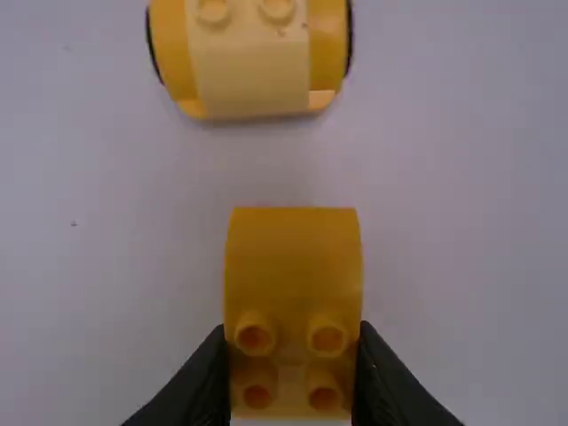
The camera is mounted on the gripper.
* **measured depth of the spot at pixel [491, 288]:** 5.7 inches
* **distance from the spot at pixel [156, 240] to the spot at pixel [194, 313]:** 1.3 inches
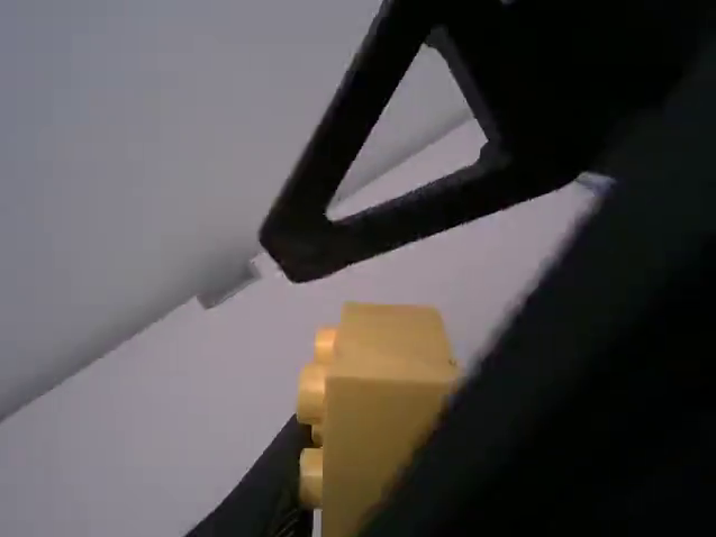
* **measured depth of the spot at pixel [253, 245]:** 19.9 inches
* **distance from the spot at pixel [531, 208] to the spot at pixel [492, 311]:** 5.9 inches
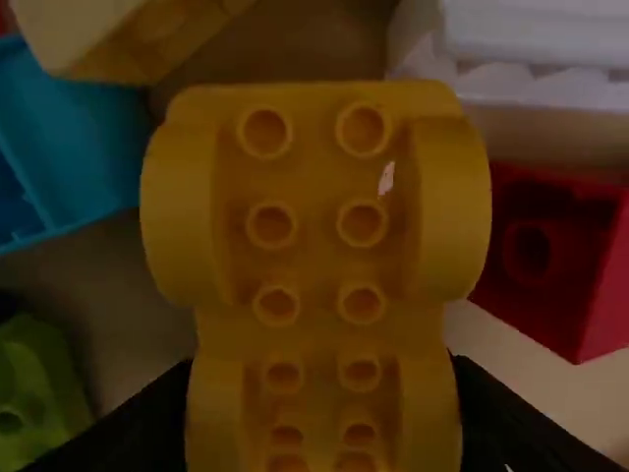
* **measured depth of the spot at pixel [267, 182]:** 2.7 inches
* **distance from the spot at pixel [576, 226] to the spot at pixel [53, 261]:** 4.6 inches
